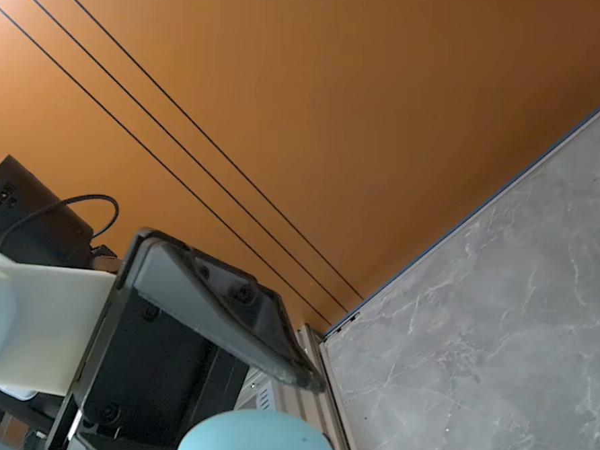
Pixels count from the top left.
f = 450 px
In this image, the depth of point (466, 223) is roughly 706mm.
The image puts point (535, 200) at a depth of 646mm.
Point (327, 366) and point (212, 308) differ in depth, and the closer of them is point (212, 308).
